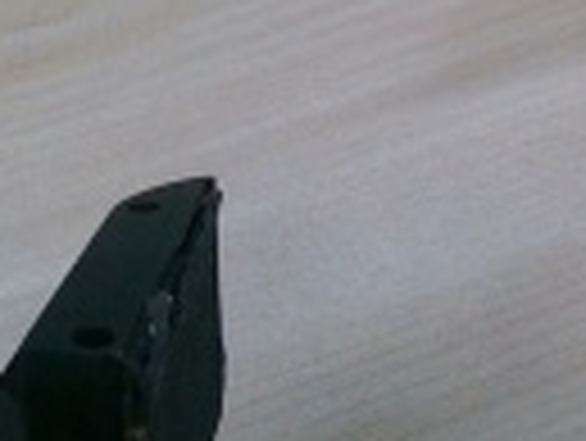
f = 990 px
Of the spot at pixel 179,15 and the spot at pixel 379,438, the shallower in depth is the spot at pixel 379,438.
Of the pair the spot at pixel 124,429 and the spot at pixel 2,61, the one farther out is the spot at pixel 2,61.
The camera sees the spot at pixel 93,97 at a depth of 16 centimeters.
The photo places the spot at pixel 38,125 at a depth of 15 centimeters.
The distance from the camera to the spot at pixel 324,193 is 15 centimeters.
